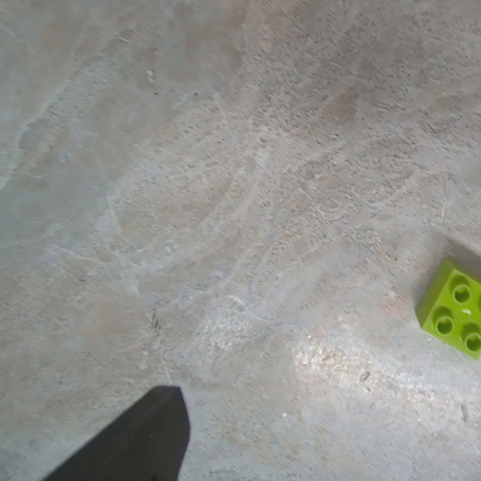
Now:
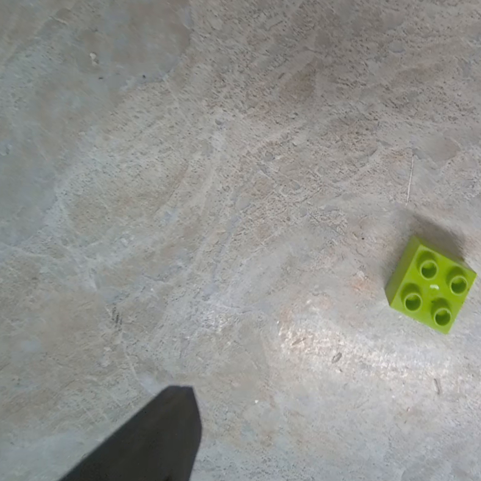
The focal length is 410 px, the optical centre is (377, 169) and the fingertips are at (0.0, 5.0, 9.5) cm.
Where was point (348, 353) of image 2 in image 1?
[376, 372]
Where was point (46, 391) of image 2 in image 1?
[85, 390]
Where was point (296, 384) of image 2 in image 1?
[324, 400]
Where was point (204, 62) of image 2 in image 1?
[252, 82]
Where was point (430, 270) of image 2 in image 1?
[462, 294]
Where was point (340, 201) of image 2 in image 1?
[375, 221]
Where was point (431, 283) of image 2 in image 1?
[463, 307]
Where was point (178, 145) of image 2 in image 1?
[224, 160]
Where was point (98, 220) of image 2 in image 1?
[145, 228]
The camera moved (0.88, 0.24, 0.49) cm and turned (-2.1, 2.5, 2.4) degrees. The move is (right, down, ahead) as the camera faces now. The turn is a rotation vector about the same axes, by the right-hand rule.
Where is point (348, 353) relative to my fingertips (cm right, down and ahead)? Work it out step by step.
Same point in image 1: (376, 372)
Lens distortion: small
With the camera's turn undone = (376, 372) rotated by (2.1, -2.5, -2.4) degrees = (366, 354)
Disparity in x = 366 − 348 = 18 px
Pixels from centre = 366 − 377 = -11 px
Depth = (focal length × move right − pixels from centre × move ahead) / disparity = (410 × 0.88 − (-11) × 0.49) / 18 = (360.8 − (-5.39)) / 18 = 366.19 / 18 = 20.3 cm
Right of the camera ≈ -1.4 cm
Down from the camera ≈ 8.5 cm
From the fingertips = (right, down, depth) − fingertips = (-1.4, 8.5, 20.3) − (0.0, 5.0, 9.5) = (-1.4, 3.5, 10.8) cm
If I closed now, would that point be between the fingertips? no
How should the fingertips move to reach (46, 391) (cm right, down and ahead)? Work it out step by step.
Same point in image 1: (85, 390)
Lens distortion: small
With the camera's turn undone = (85, 390) rotated by (2.1, -2.5, -2.4) degrees = (73, 390)
Disparity in x = 73 − 46 = 27 px
Pixels from centre = 73 − 377 = -304 px
Depth = (focal length × move right − pixels from centre × move ahead) / disparity = (410 × 0.88 − (-304) × 0.49) / 27 = (360.8 − (-148.96)) / 27 = 509.76 / 27 = 18.9 cm
Right of the camera ≈ -15.3 cm
Down from the camera ≈ 9.6 cm
From the fingertips = (right, down, depth) − fingertips = (-15.3, 9.6, 18.9) − (0.0, 5.0, 9.5) = (-15.3, 4.6, 9.4) cm
If I closed now, would that point be between the fingertips? no
